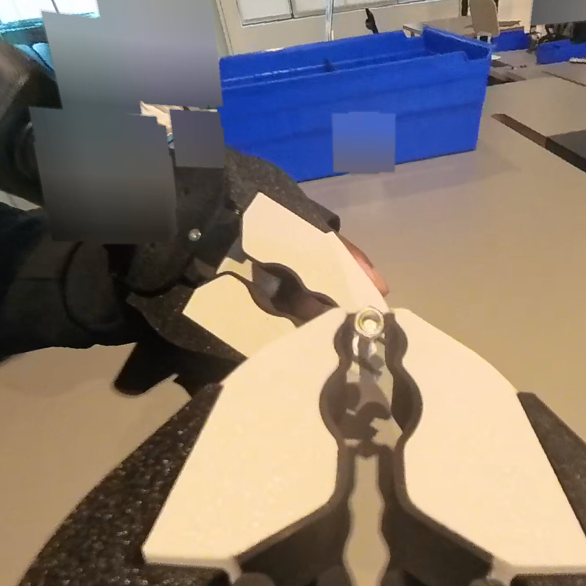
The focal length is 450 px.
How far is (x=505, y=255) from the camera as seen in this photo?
32.9cm

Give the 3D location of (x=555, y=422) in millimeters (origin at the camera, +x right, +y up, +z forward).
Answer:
(49, -24, 75)

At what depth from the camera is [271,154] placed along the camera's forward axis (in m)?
0.495

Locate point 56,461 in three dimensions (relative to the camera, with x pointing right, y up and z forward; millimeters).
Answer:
(-121, -91, 255)

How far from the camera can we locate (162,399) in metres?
0.279

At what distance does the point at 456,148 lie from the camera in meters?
0.513

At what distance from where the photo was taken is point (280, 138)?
19.08 inches

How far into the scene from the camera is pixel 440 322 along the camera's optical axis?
0.923 feet

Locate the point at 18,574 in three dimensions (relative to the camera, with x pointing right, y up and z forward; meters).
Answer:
(-0.114, -0.121, 0.204)

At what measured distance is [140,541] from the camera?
6.5 cm

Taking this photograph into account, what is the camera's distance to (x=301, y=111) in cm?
46.8

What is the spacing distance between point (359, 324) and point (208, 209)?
114 mm

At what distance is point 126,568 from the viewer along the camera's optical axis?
62 millimetres
